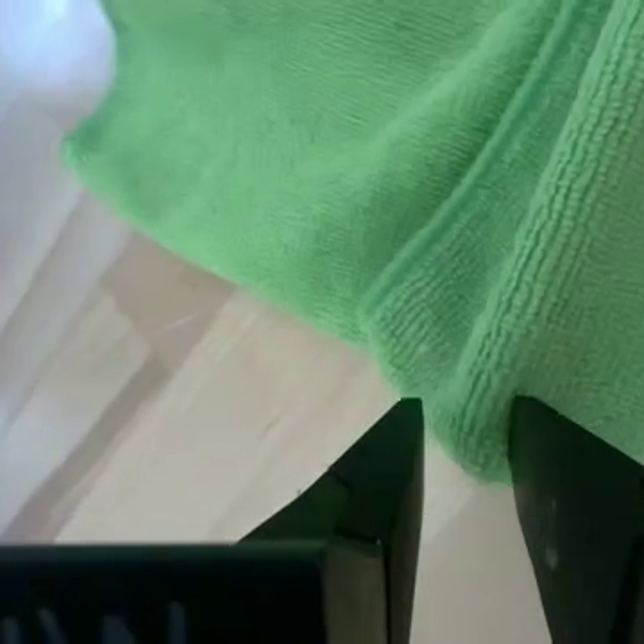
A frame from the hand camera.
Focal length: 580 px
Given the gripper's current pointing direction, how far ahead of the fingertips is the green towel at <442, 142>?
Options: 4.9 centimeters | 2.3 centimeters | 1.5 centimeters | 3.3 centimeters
4.9 centimeters
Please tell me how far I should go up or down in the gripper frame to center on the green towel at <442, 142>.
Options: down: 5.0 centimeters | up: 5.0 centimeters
up: 5.0 centimeters
